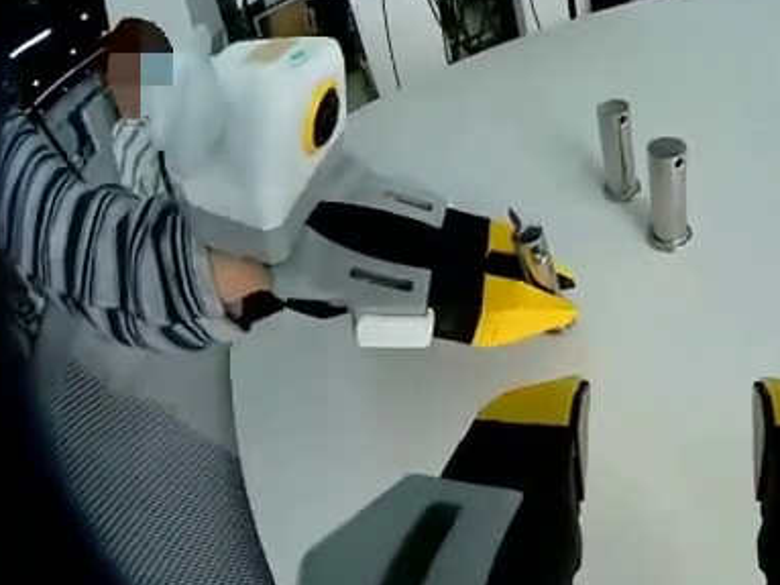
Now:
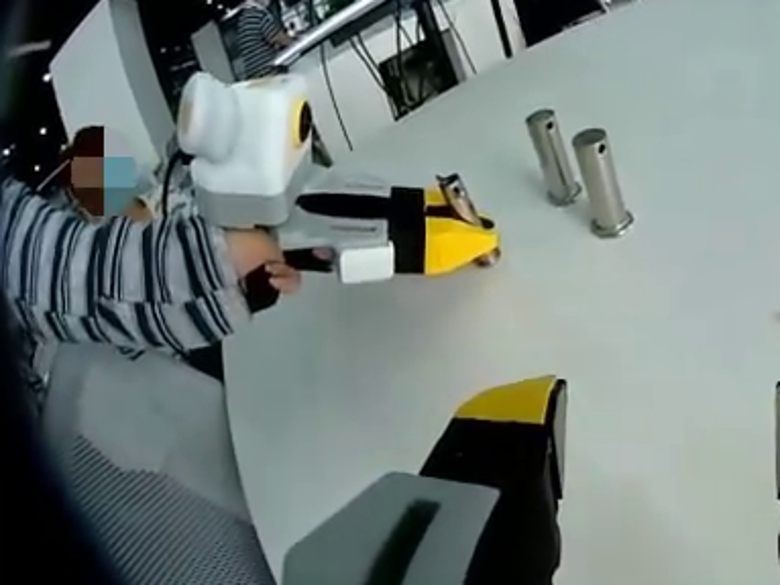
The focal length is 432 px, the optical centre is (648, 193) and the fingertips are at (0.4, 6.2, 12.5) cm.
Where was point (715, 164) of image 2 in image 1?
out of view
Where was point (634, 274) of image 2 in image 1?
[686, 295]
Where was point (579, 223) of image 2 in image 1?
[634, 225]
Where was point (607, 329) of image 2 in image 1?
[651, 353]
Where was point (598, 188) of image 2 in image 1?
[664, 200]
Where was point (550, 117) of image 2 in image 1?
[624, 110]
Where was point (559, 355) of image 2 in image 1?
[596, 365]
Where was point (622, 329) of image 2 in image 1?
[665, 356]
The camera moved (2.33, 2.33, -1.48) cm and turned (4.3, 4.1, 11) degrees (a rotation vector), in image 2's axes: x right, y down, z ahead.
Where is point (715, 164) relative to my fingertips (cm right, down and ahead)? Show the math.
Match in image 1: out of view, so can't triangulate
Estimated depth ~ 30.6 cm
Right of the camera = (x - centre x) * depth / focal length = (715 - 648) * 30.6 / 432 = 4.7 cm
Down from the camera = (y - centre y) * depth / focal length = (164 - 193) * 30.6 / 432 = -2.1 cm
From the fingertips = (right, down, depth) - fingertips = (4.7, -2.1, 30.6) - (0.4, 6.2, 12.5) = (4.3, -8.3, 18.1) cm
Between the fingers? no
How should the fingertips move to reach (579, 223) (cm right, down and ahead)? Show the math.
Match in image 1: (634, 225)
Lens distortion: small
Corrected for the turn = (634, 225) rotated by (-4.3, -4.1, -11) degrees = (612, 263)
Shift in y = 263 - 223 = 40 px
Pixels from centre = 263 - 193 = 70 px
Depth = (focal length * move down - pixels from centre * move ahead) / shift = (432 * 2.33 - 70 * (-1.48)) / 40 = (1006.56 - (-103.6)) / 40 = 1110.16 / 40 = 27.8 cm
Right of the camera = (x - centre x) * depth / focal length = (579 - 648) * 27.8 / 432 = -4.4 cm
Down from the camera = (y - centre y) * depth / focal length = (223 - 193) * 27.8 / 432 = 1.9 cm
From the fingertips = (right, down, depth) - fingertips = (-4.4, 1.9, 27.8) - (0.4, 6.2, 12.5) = (-4.8, -4.3, 15.3) cm
Between the fingers? no
